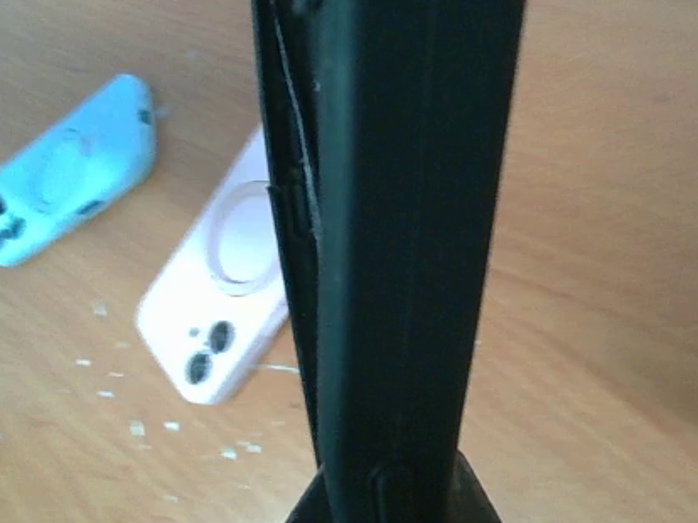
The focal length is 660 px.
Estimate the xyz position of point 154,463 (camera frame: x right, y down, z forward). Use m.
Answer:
(-0.095, 0.099, 0.331)

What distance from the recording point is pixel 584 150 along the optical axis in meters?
0.241

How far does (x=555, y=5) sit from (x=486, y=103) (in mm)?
249

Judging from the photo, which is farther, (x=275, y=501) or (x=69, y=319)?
(x=69, y=319)

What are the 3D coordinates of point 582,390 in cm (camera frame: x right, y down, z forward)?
(8.0, 4.4, 22.1)

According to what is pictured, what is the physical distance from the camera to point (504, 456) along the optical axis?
0.759 feet

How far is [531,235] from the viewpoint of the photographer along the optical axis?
0.246 m

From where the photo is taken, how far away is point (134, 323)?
36.6cm

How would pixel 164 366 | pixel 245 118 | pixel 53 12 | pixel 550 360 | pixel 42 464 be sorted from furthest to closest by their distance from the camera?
pixel 53 12, pixel 42 464, pixel 245 118, pixel 164 366, pixel 550 360

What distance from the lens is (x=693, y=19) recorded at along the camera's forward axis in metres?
0.229

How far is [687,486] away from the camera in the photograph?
0.645 feet

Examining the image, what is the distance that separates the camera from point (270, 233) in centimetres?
30.8

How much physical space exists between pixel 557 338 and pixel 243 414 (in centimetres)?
14.9

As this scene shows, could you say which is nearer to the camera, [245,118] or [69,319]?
[245,118]

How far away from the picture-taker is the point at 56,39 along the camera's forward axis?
498 millimetres

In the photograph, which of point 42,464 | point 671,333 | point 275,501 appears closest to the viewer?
point 671,333

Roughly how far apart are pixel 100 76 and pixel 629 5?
1.129 ft

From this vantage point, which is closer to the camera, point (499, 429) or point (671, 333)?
point (671, 333)

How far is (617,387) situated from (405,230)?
192 mm

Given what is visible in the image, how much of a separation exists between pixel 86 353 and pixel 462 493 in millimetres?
347

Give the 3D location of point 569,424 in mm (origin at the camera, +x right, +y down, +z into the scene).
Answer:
(75, 55, 221)

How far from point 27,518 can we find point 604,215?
346 mm

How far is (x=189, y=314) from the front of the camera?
325 mm
